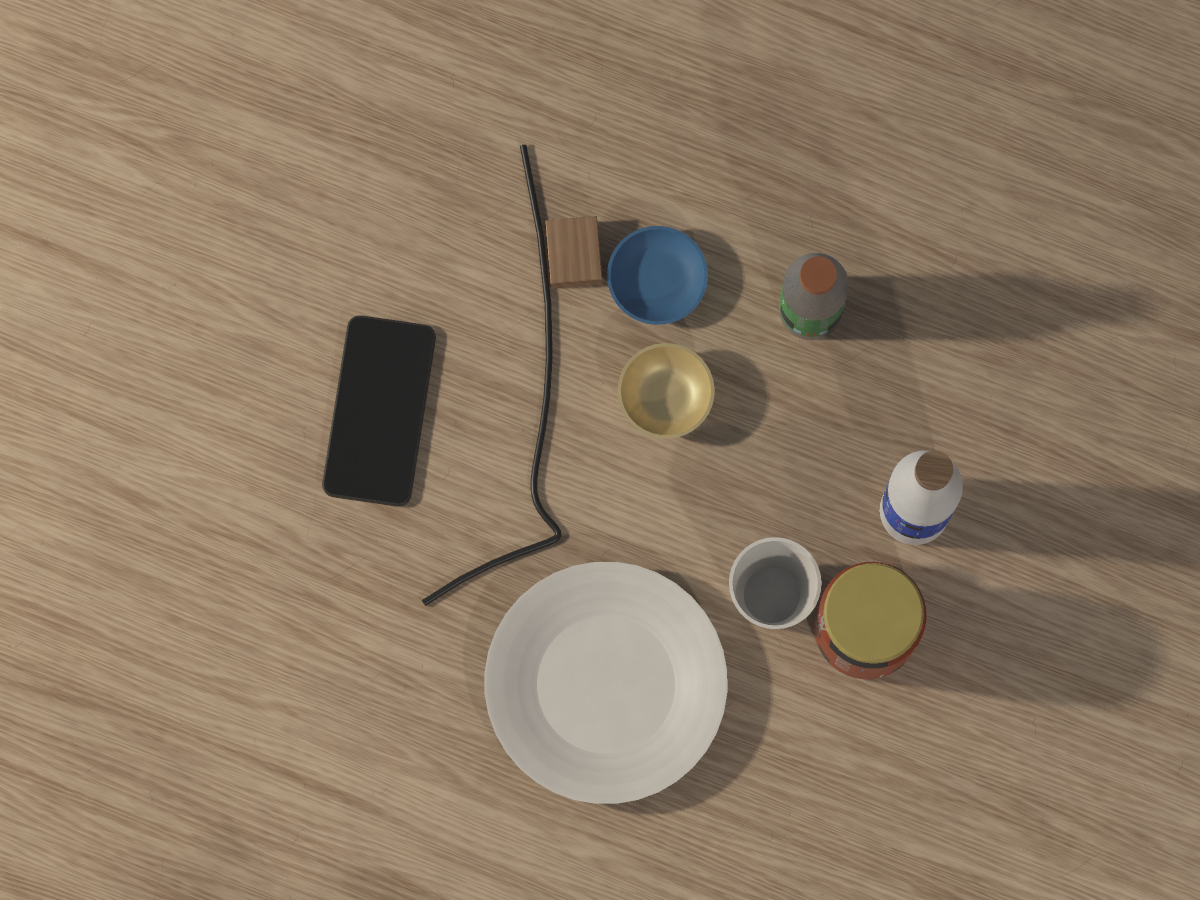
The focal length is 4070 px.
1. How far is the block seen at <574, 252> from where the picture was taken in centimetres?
350
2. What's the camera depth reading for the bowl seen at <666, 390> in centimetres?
350
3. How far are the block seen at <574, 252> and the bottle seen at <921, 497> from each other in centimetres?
40
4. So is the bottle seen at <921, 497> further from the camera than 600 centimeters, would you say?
no
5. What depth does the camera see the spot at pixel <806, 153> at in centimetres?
353
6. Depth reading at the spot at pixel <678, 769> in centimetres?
343
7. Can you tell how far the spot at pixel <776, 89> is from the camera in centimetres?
354
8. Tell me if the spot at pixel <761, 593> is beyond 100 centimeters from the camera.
yes
